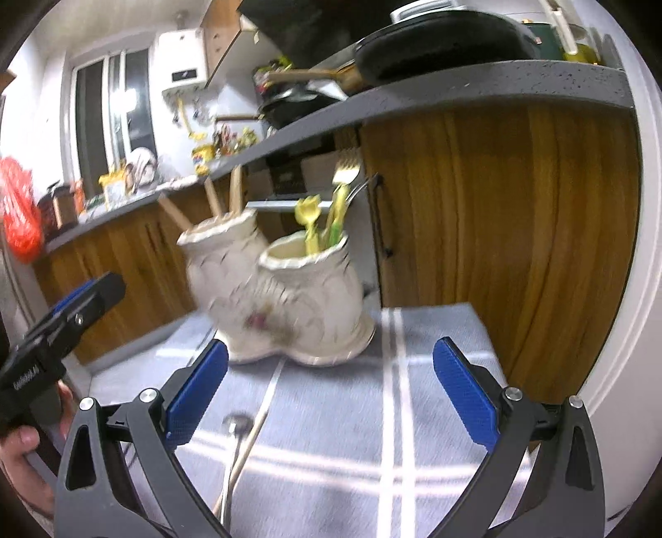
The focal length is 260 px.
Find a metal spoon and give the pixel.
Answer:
[237,424]

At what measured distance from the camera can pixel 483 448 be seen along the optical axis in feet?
0.418

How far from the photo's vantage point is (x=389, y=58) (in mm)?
246

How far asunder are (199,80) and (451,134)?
1888 mm

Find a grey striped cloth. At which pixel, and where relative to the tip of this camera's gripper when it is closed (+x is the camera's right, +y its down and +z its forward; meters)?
(414, 373), offset (0.080, 0.060, 0.089)

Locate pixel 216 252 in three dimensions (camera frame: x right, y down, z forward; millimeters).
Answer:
(-99, -17, 211)

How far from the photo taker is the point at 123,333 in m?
1.050

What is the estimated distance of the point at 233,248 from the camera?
0.217m

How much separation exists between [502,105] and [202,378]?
0.370 metres

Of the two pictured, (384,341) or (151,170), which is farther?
(151,170)

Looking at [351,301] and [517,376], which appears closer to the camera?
[351,301]

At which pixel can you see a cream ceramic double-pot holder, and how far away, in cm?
[290, 298], 20.6 cm

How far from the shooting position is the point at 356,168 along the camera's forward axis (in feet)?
0.785

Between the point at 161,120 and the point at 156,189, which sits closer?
the point at 156,189

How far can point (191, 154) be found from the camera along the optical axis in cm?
149.2

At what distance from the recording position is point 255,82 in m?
1.431

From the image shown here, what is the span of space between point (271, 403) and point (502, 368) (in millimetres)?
373

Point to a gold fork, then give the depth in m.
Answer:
(346, 172), 0.242 m

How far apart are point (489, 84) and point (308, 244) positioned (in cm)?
28.0

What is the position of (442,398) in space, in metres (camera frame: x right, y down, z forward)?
(0.097, 0.108, 0.183)

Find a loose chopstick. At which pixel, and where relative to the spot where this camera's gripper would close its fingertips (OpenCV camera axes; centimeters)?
(250, 441), offset (-6.7, 10.9, 4.6)

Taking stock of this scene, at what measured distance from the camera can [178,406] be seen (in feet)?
0.201
